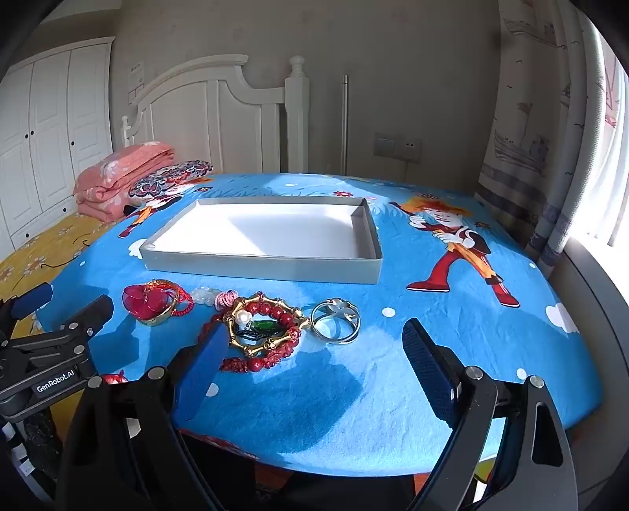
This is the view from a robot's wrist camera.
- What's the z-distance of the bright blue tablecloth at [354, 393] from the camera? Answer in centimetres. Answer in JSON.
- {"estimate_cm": 15.1}
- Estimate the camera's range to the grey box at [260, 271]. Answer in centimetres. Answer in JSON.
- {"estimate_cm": 24.9}
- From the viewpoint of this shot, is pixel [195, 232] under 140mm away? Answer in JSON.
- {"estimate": false}
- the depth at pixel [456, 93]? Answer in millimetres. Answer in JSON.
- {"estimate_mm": 585}
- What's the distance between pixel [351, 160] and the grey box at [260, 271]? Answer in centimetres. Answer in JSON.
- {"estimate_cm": 76.6}
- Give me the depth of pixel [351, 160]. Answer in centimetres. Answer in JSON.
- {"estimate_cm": 87.4}
